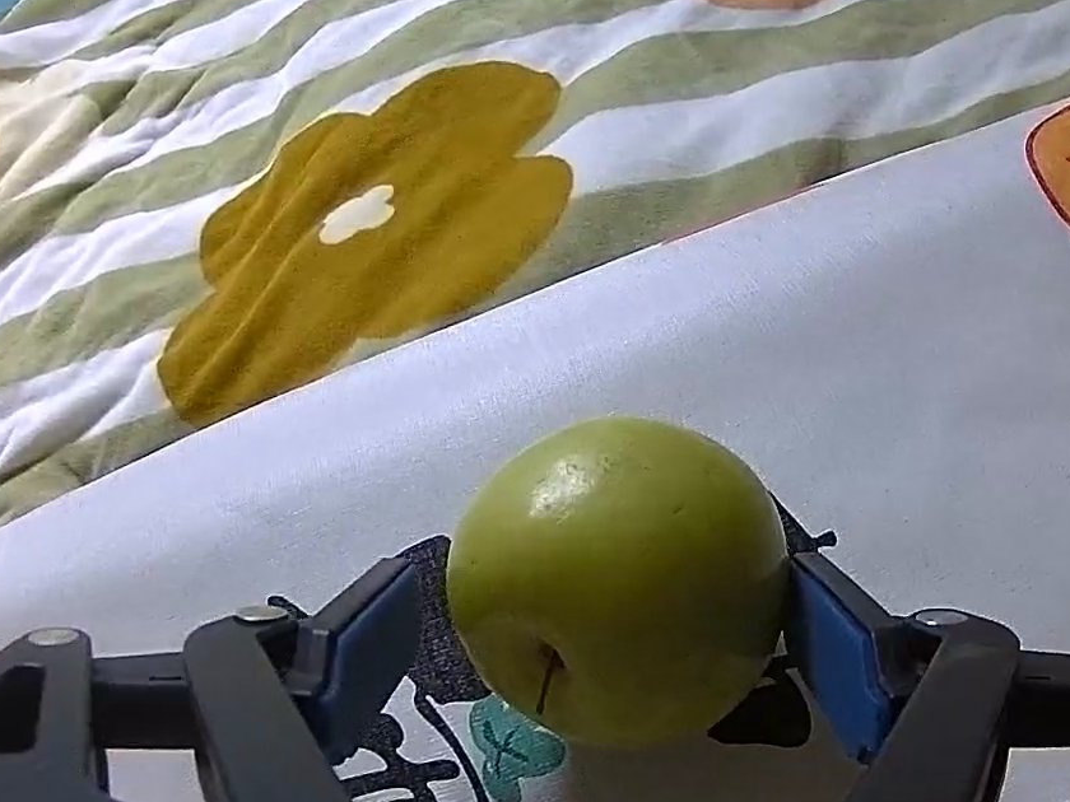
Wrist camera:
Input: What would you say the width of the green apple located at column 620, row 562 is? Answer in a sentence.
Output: The physical width of the green apple located at column 620, row 562 comes out to 4.9 centimetres.
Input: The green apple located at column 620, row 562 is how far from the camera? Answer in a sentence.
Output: From the viewpoint of this photo, the green apple located at column 620, row 562 is 12.6 centimetres away.
